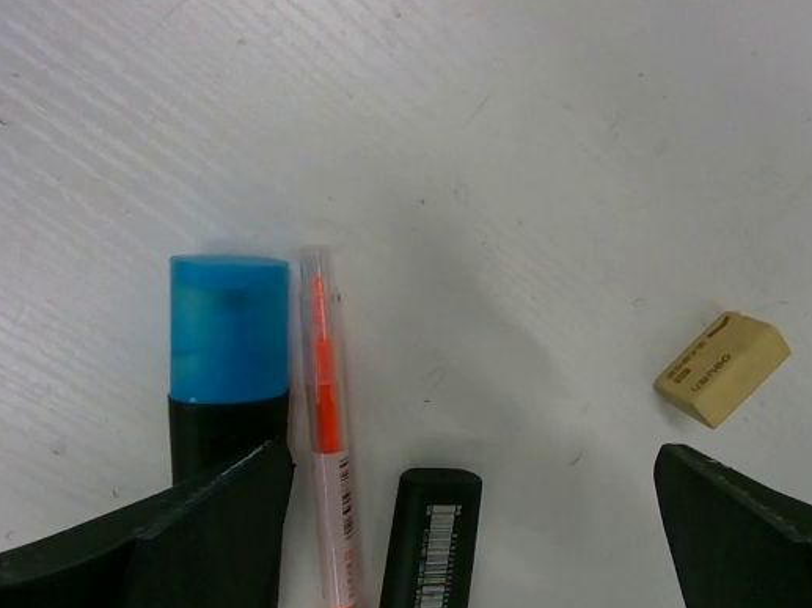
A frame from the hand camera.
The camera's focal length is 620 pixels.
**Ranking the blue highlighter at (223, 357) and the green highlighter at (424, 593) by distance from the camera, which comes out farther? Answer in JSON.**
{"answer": "green highlighter"}

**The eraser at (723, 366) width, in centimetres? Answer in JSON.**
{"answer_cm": 2.3}

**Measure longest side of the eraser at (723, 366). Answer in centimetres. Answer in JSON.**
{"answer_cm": 3.4}

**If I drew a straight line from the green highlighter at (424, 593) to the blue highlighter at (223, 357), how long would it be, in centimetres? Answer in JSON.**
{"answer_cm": 8.6}

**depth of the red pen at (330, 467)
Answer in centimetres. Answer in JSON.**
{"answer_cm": 16.2}

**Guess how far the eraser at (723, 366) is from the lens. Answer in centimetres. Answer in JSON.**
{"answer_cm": 17.4}

